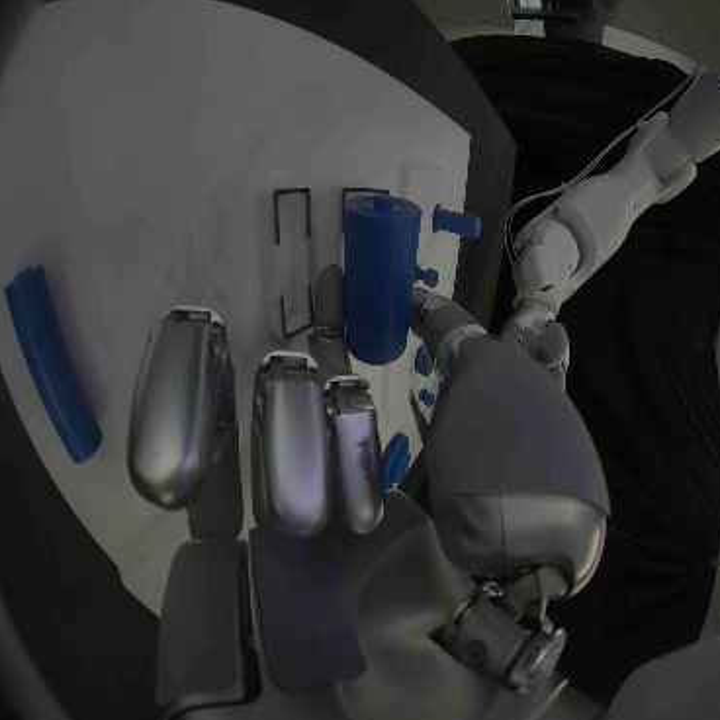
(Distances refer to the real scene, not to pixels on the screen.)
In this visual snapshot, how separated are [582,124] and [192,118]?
145.6 cm

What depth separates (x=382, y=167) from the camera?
6.18 inches

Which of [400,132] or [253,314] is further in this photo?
[400,132]

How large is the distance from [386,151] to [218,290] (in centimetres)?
13.0

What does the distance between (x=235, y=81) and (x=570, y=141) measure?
1.425 metres

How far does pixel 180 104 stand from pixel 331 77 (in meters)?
0.080

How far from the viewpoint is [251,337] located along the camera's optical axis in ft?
0.402

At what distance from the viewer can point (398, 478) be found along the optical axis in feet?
1.014

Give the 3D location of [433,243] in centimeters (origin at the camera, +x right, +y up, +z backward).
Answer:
(6.9, 8.9, -23.4)

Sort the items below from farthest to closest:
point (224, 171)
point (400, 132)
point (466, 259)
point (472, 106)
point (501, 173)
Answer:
1. point (501, 173)
2. point (466, 259)
3. point (472, 106)
4. point (400, 132)
5. point (224, 171)

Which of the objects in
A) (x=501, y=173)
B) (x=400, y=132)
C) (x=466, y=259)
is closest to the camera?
(x=400, y=132)

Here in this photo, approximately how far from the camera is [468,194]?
0.294 meters

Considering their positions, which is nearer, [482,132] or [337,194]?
[337,194]

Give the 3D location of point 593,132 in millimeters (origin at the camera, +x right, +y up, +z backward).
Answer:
(1036, 812, -698)

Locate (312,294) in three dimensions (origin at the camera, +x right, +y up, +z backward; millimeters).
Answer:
(-24, 26, -131)

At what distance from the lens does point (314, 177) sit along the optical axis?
122 millimetres

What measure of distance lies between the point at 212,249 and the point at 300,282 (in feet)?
0.141

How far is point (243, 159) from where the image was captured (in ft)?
0.304

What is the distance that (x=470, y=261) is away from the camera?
1.202 feet

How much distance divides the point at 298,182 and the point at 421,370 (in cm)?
20.0

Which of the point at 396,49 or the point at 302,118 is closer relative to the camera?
the point at 302,118

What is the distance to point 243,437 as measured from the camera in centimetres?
13.3

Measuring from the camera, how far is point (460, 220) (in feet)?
0.667
